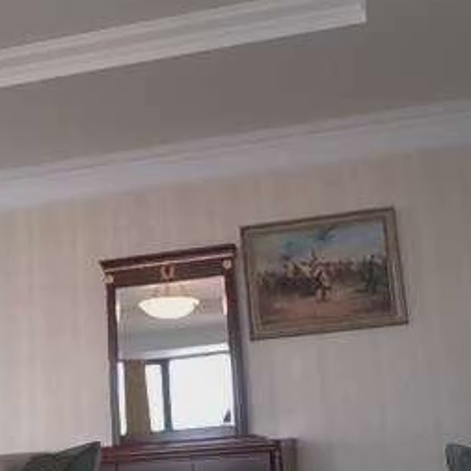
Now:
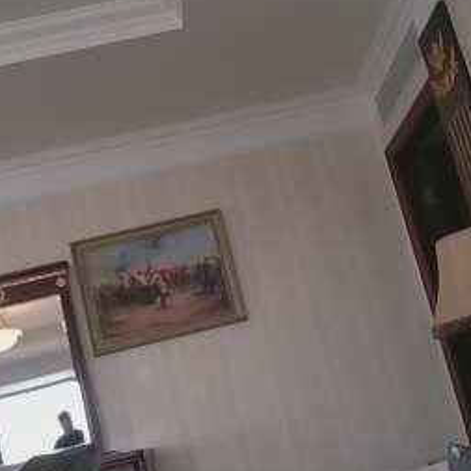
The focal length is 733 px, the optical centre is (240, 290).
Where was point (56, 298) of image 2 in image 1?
[221, 279]
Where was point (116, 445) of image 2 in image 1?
[260, 430]
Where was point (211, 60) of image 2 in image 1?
[396, 55]
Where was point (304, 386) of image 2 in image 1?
[458, 400]
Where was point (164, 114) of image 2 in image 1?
[346, 106]
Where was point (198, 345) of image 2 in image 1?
[353, 343]
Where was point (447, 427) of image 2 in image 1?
out of view
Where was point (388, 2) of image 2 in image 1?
out of view
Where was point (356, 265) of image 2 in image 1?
out of view
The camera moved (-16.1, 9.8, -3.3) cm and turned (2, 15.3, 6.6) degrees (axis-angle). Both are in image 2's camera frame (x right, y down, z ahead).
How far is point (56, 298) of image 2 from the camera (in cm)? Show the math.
Match in image 1: (221, 279)
Lens distortion: small
Corrected for the turn = (221, 279) rotated by (-2, -15.3, -6.6) degrees = (20, 319)
Parallax in x = 20 - 56 = -36 px
Pixels from centre = 20 - 240 = -220 px
Depth = (focal length · move right - pixels from centre · move ahead) / parallax = (733 · (-16.1) - (-220) · (-3.3)) / (-36) = (-11801.3 - 726) / (-36) = -12527.3 / (-36) = 348.0 cm
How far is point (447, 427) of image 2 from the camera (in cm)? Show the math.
Match in image 1: out of view, so can't triangulate
Depth ≈ 351.8 cm
